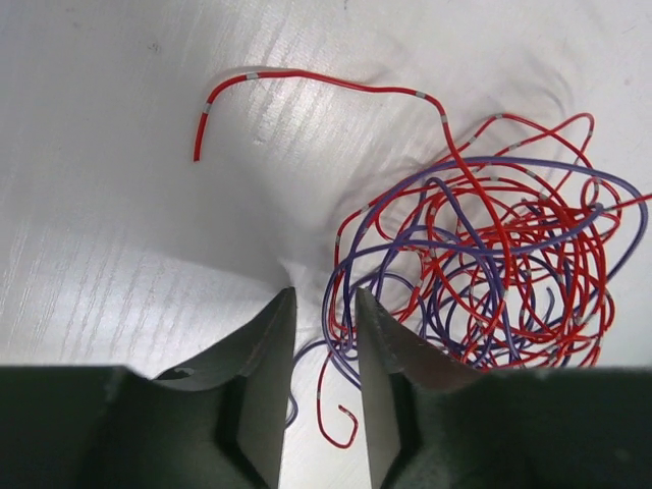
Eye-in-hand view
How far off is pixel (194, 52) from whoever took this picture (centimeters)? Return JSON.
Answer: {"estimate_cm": 10}
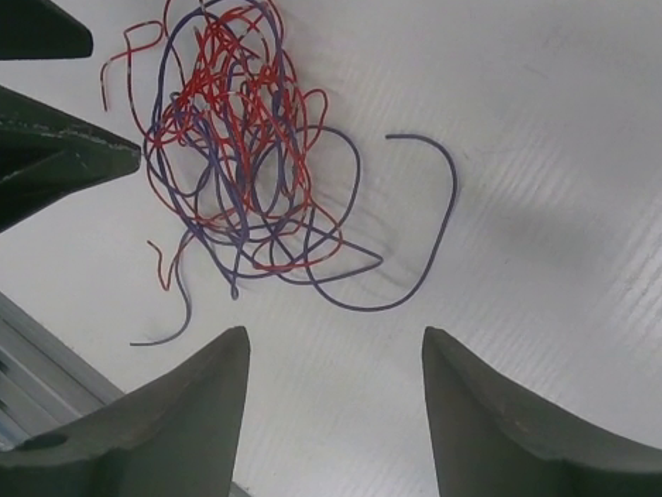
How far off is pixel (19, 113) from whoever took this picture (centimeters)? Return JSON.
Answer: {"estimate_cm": 16}
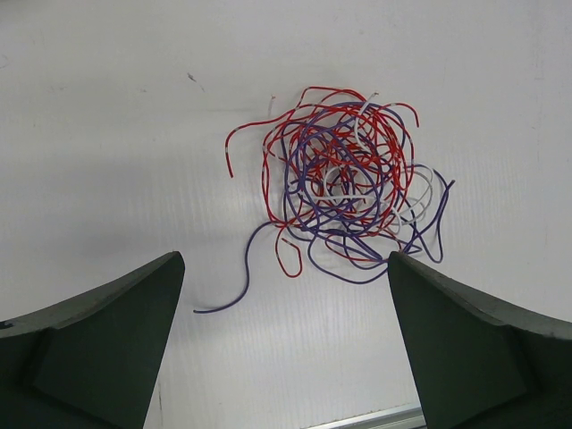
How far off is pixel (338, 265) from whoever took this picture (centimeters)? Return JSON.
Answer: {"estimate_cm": 27}
